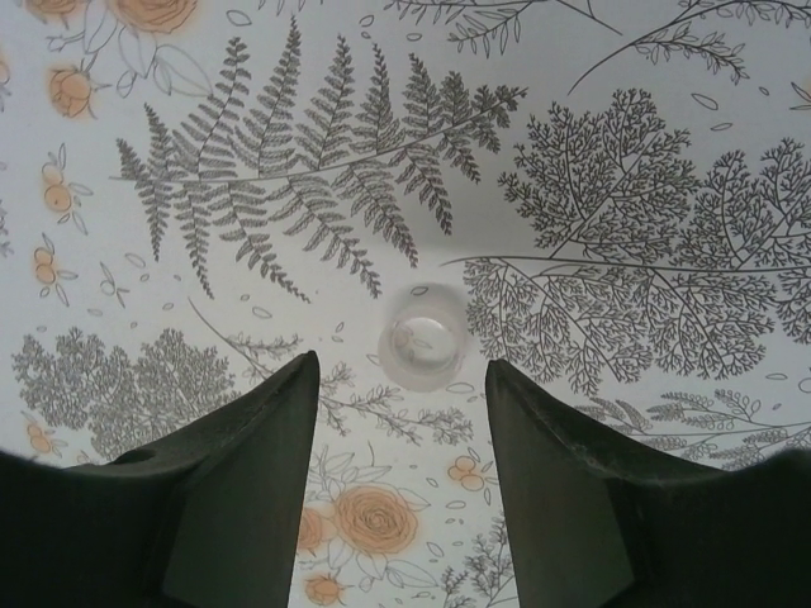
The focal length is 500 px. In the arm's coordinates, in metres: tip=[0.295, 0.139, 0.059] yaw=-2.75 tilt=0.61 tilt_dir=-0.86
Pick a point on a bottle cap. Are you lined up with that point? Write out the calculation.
Bottle cap: pixel (425, 335)
Spot straight below the gripper: (429, 318)
Gap right in the image: about -0.001 m
Gap up in the image: about -0.007 m
Image right, in the arm's axes = (cos(yaw), sin(yaw)) = (cos(-2.75), sin(-2.75)) = (-0.924, -0.382)
Image up, in the arm's axes = (-sin(yaw), cos(yaw)) = (0.382, -0.924)
Move = gap right * image right + gap up * image up = -0.001 * (-0.924, -0.382) + (-0.007) * (0.382, -0.924) = (-0.002, 0.007) m
Target = tip + move = (0.295, 0.139) + (-0.002, 0.007) = (0.293, 0.146) m
Distance to move = sqrt((-0.002)^2 + 0.007^2) = 0.007 m
Lined up (within 0.02 m)? 0.007 < 0.02, so yes
